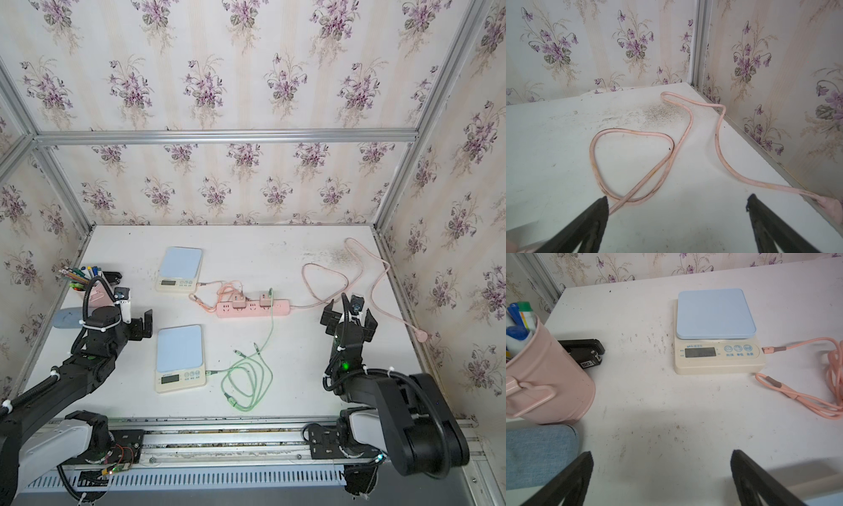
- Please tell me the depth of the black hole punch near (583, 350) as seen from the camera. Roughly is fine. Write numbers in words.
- twenty-three centimetres
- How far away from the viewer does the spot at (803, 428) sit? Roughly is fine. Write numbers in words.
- nineteen centimetres
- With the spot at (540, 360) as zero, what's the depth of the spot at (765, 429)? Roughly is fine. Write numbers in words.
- six centimetres
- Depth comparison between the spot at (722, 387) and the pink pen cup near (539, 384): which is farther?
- the spot at (722, 387)
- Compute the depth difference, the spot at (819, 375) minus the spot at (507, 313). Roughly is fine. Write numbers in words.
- eleven centimetres
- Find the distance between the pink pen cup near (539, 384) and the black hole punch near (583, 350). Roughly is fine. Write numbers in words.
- twelve centimetres
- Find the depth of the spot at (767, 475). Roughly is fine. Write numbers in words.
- seven centimetres
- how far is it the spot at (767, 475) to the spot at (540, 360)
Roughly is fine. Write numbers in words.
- nineteen centimetres
